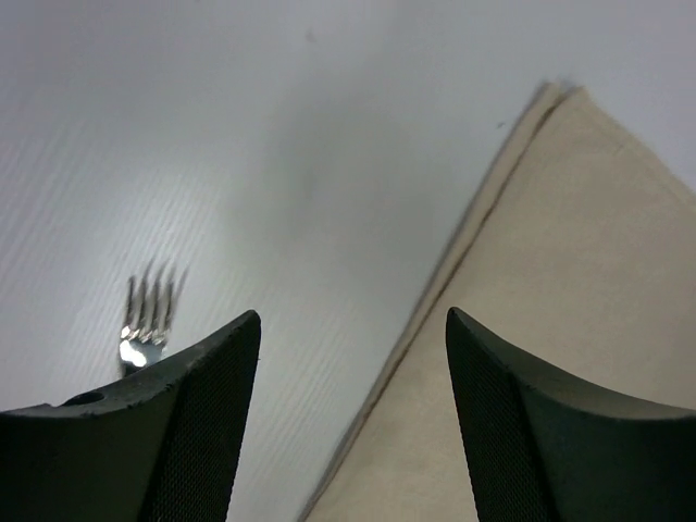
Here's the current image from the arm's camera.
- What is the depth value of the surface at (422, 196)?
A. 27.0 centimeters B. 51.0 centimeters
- A.
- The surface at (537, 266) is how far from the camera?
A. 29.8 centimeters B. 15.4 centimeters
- A.
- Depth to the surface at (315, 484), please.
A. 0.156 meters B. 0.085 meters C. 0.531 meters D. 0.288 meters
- D.
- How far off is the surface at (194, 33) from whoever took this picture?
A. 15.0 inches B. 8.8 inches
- B.
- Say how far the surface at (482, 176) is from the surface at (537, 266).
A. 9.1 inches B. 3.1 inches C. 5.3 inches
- B.
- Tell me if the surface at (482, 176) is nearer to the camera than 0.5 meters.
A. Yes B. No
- A.
